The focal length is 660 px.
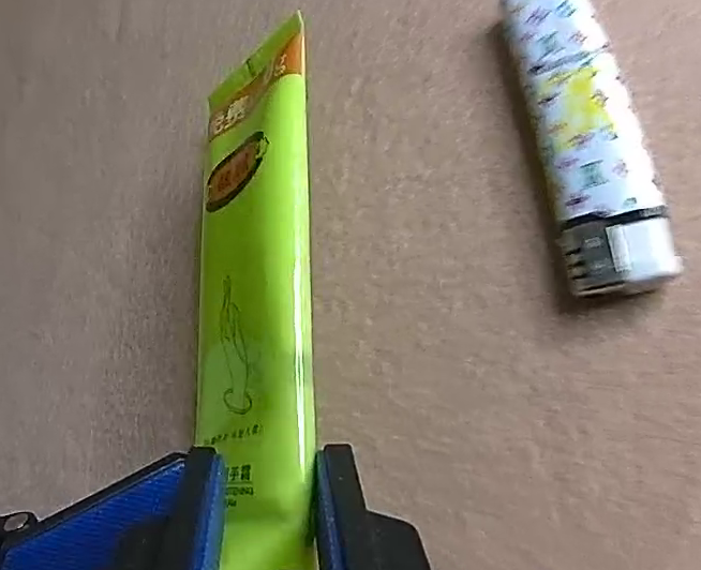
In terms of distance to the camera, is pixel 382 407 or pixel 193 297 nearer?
pixel 382 407

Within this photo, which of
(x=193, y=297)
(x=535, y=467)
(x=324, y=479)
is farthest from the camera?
(x=193, y=297)

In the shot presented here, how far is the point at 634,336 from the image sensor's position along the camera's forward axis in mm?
132

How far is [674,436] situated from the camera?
12.3cm

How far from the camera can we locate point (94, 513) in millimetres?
139

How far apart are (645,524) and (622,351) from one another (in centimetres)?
3.7

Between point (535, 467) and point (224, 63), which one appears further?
point (224, 63)

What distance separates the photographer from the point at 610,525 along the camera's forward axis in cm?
12.4

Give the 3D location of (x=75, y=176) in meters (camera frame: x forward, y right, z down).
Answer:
(0.233, -0.104, -0.042)

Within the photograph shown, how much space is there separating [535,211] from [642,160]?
2.9 centimetres

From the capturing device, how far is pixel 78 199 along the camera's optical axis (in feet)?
0.752

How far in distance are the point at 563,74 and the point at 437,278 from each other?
0.057m

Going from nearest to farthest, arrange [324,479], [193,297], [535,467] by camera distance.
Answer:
[324,479] → [535,467] → [193,297]

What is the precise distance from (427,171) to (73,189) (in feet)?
0.464

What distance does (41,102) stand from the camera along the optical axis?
0.261 meters

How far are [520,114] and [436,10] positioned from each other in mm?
44

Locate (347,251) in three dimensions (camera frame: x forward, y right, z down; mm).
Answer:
(170, -1, -9)

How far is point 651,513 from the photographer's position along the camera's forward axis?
12.1cm

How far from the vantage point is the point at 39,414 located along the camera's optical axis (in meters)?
0.213

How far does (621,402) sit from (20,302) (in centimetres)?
21.1

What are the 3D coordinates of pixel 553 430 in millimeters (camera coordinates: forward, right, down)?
(135, 44, 31)

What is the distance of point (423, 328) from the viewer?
0.155 metres

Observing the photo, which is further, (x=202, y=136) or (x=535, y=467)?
(x=202, y=136)
